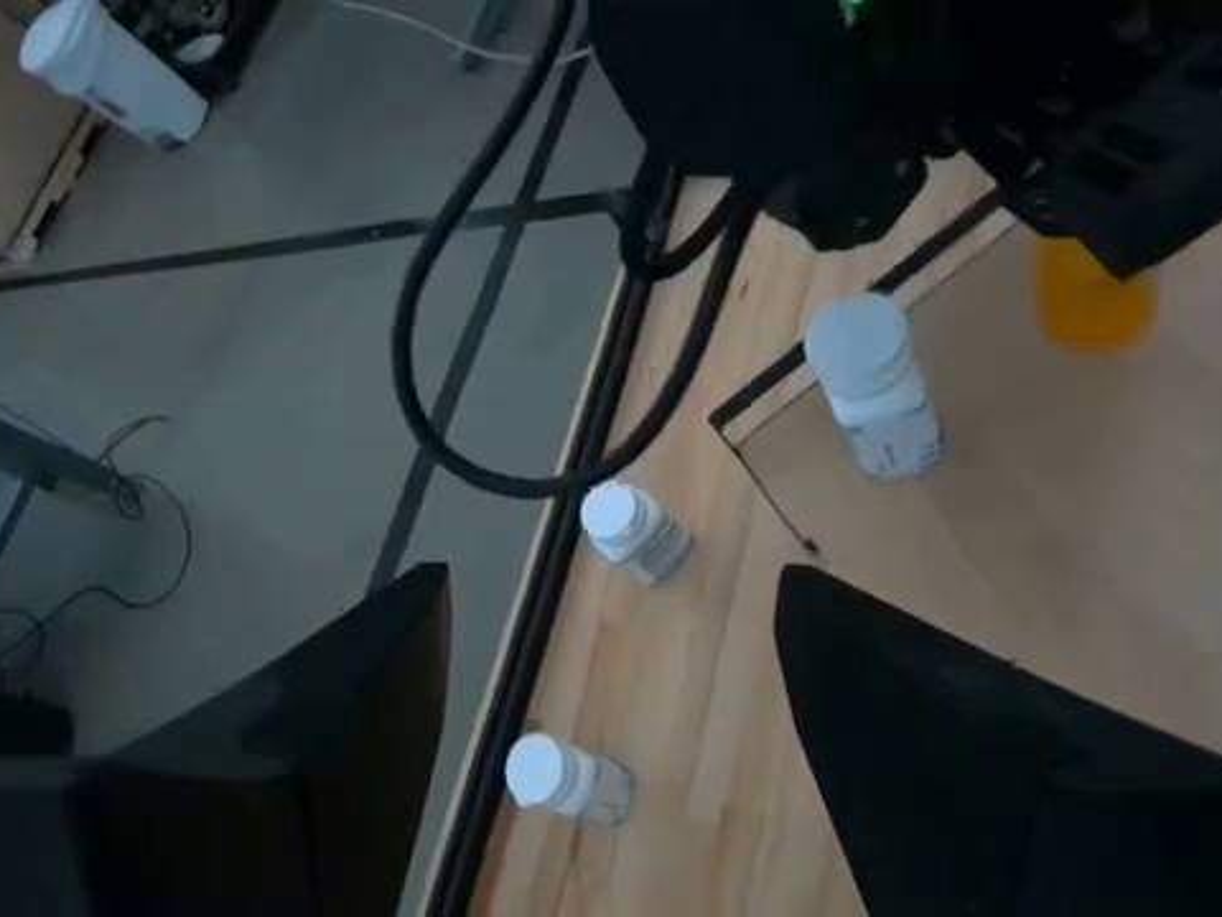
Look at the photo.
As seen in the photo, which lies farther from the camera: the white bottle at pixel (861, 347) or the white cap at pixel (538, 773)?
the white cap
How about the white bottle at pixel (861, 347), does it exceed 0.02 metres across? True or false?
true
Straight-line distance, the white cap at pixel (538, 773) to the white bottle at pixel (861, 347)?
0.298 metres
